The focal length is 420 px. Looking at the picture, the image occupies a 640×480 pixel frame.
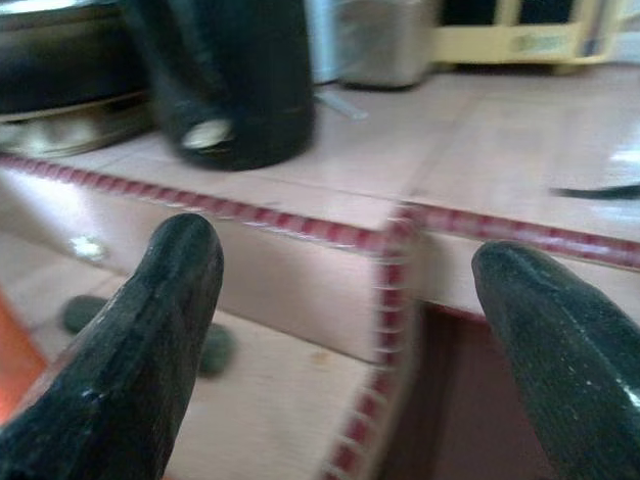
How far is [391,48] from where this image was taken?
0.495 metres

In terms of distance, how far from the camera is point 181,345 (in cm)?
7.6

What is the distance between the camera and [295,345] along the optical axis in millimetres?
333

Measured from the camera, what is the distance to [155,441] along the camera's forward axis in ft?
0.219

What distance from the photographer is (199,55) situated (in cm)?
30.5

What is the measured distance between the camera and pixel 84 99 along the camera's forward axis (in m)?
0.397

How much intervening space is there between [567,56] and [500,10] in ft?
0.333

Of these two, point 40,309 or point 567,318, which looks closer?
point 567,318

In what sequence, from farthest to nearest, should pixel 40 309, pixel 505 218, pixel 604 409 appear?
1. pixel 40 309
2. pixel 505 218
3. pixel 604 409

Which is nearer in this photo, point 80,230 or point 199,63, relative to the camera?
point 199,63

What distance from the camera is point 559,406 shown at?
70 millimetres

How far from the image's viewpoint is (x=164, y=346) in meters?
0.068

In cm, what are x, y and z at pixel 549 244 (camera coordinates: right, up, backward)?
(14.2, -0.3, -25.1)

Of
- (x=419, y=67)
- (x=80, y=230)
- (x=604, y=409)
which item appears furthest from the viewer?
(x=419, y=67)

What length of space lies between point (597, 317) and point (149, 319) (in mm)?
73

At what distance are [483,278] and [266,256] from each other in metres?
0.220

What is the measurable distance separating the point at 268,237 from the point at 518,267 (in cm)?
22.2

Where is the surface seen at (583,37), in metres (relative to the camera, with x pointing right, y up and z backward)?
(0.317, 0.245, -0.488)

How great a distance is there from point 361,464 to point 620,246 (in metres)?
0.207

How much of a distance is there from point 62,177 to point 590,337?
0.458 metres

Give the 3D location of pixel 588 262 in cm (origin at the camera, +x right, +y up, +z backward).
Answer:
(15.6, -1.3, -23.6)

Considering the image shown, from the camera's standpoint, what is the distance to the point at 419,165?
35.0 cm

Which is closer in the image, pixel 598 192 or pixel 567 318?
pixel 567 318
